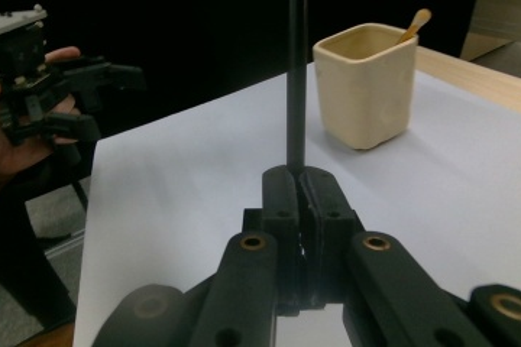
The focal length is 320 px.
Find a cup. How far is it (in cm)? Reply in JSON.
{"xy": [363, 64], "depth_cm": 28.5}
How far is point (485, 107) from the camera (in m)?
0.366
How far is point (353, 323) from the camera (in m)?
0.074
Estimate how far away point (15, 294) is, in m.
0.466
